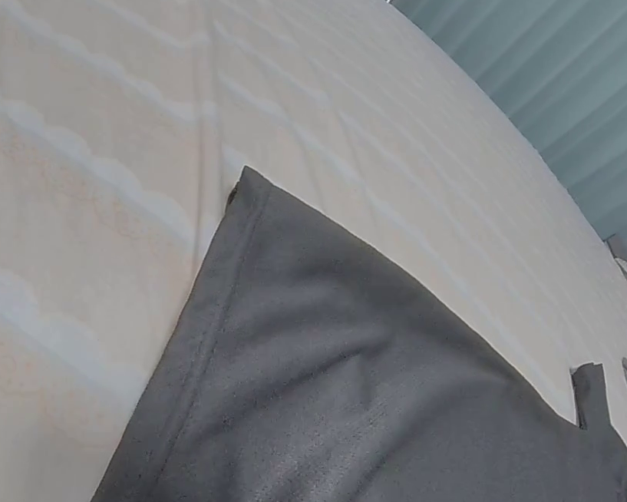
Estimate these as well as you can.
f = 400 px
How far is it from pixel x=169, y=213 over to pixel x=288, y=210, in inches? Digits only.
Answer: 2.2
Give me the direct distance from pixel x=282, y=242 to pixel x=418, y=64. [inches] Digits only.
Answer: 26.8
Along the viewing direction, how far away is pixel x=304, y=284, in inches? Digits only.
Answer: 7.4
Say which is nearer to the lens: pixel x=288, y=210 or pixel x=559, y=394.
Answer: pixel x=288, y=210
Check whether the distance from the camera to pixel x=169, y=213 exceeds 20 inches. Yes or no?
Answer: No.
How far from the camera would you say pixel x=214, y=467 is, in inches? Digits only.
Answer: 4.6
